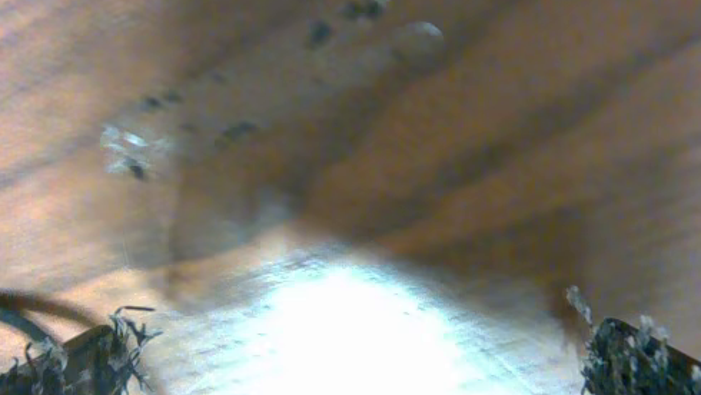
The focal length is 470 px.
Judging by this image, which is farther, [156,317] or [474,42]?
[156,317]

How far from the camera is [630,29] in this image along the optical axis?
0.091 metres

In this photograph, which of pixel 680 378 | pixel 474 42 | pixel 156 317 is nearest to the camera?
pixel 680 378

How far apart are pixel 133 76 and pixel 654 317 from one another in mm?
129

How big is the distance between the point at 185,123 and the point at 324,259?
0.045 metres

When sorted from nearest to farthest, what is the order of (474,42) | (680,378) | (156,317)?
(680,378)
(474,42)
(156,317)

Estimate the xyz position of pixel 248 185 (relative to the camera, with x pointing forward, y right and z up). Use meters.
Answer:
(0.109, -0.024, 0.003)

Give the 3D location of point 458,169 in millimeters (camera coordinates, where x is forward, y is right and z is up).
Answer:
(101, 23, 6)

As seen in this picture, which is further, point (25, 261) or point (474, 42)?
point (25, 261)

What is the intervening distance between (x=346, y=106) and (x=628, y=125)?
5.8 cm

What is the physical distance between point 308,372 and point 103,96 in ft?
0.274

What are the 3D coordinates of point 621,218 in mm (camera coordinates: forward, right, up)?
(98, 57, -4)

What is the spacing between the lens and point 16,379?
0.071 m

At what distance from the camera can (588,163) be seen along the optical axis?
97 millimetres

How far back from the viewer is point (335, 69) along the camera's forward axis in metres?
0.101

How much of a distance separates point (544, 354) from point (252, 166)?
8.0cm

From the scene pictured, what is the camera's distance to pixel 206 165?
4.29 inches

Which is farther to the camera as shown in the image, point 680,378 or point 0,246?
point 0,246

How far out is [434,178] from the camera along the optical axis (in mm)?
102

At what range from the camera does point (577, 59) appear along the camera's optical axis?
93 millimetres

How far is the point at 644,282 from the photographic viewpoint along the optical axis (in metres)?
0.100

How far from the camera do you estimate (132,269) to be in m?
0.118

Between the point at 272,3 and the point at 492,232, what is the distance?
69mm
